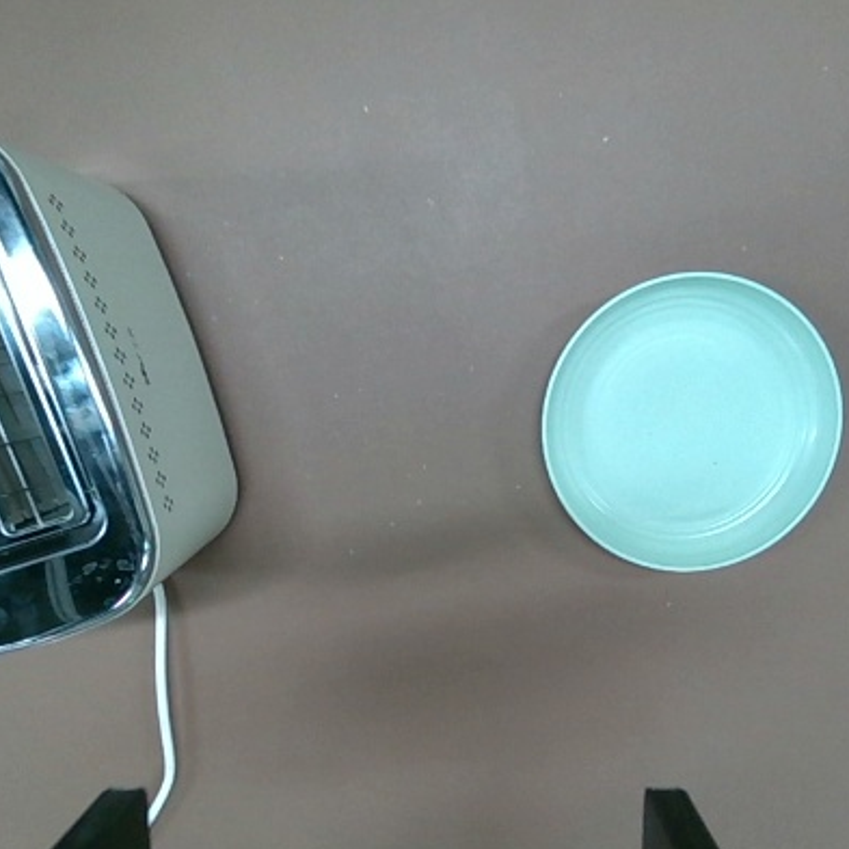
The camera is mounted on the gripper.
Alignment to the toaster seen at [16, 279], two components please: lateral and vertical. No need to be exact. left by 8 inches, then up by 5 inches
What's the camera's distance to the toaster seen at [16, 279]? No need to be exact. ~15 inches
